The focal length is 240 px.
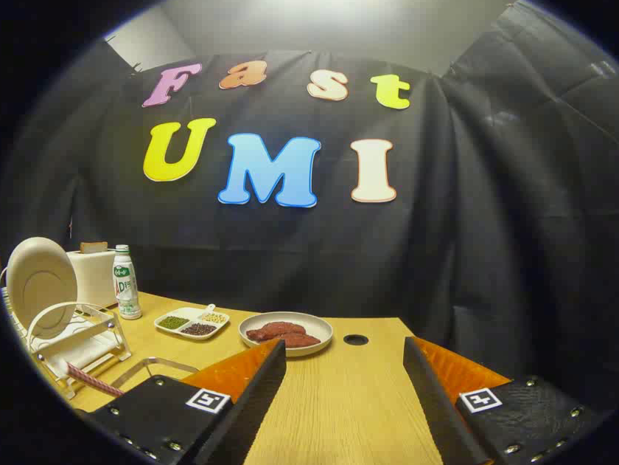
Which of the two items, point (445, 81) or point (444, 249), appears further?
point (445, 81)

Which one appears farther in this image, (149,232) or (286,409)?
(149,232)

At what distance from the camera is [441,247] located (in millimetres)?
750

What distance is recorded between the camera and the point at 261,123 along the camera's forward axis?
854 mm

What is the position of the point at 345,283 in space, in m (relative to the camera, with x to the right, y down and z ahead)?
(0.115, 0.191, 0.774)

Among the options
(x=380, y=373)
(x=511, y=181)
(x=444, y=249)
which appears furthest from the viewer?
(x=444, y=249)

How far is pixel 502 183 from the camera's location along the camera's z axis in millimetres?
576

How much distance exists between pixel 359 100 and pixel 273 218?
69.3cm

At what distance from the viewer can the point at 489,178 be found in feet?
2.078

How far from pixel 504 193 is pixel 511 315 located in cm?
43.7

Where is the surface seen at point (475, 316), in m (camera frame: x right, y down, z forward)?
(0.530, 0.309, 0.602)

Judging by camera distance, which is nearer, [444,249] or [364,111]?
[444,249]

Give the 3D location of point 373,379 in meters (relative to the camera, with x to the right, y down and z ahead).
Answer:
(0.079, 0.228, 0.261)

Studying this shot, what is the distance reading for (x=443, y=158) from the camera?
81.0 cm

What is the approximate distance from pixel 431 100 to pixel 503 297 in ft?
3.381

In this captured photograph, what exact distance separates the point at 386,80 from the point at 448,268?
1.036m

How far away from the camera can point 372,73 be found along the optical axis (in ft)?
3.013

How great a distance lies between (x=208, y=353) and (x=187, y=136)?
0.909 metres

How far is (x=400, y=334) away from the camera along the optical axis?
40.3 centimetres

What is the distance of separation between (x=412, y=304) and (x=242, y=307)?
0.584 metres

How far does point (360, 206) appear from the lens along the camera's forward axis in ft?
2.684

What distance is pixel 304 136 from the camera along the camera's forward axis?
2.808ft

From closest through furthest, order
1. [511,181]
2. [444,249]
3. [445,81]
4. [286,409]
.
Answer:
1. [286,409]
2. [511,181]
3. [444,249]
4. [445,81]
